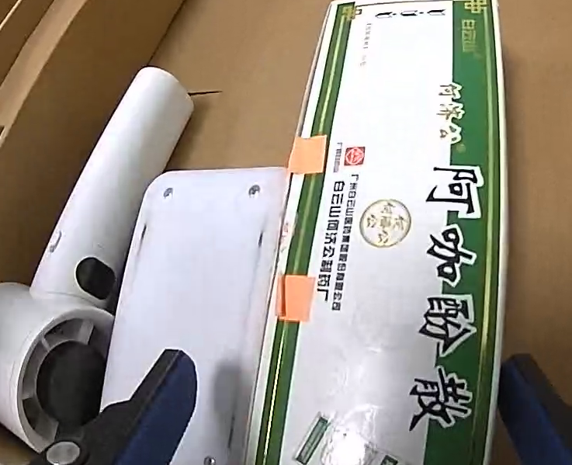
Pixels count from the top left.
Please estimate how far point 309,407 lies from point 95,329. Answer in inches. 3.4 inches.
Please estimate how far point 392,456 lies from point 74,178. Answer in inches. 7.1 inches.
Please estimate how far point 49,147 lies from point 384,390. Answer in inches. 6.8 inches.
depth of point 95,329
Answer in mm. 159 millimetres.
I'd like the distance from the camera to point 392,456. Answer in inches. 4.0 inches.
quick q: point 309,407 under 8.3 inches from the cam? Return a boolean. True
